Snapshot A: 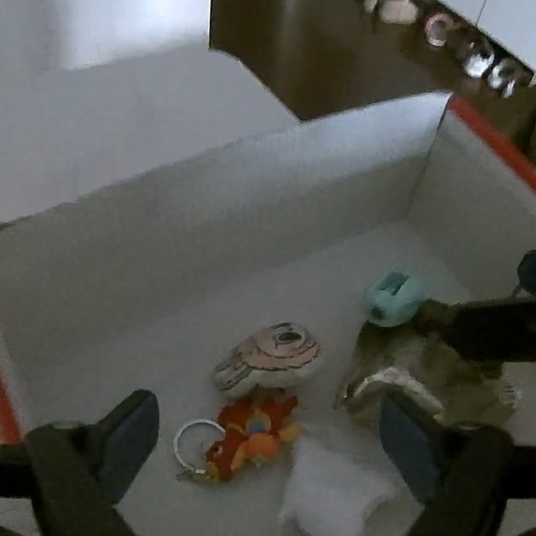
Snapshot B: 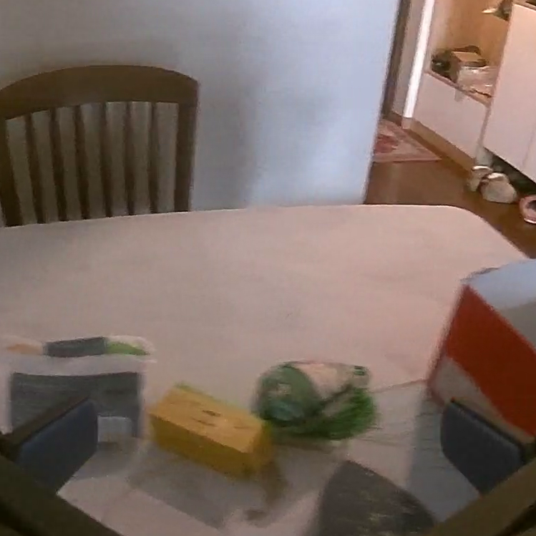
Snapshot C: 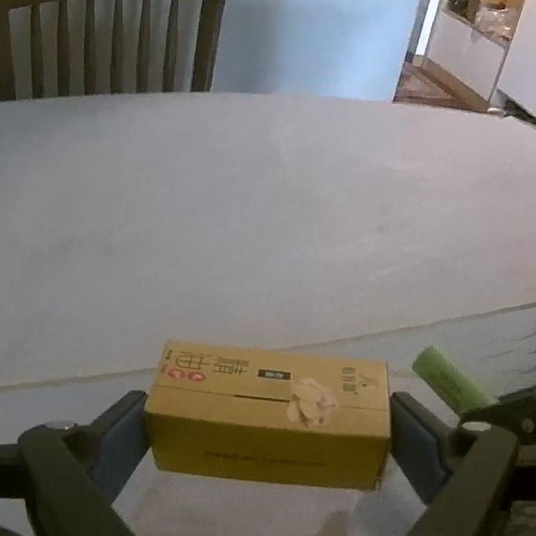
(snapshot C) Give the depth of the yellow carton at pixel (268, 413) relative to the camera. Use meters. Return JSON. {"answer_m": 0.121}
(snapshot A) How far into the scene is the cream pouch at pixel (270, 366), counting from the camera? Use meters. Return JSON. {"answer_m": 0.242}
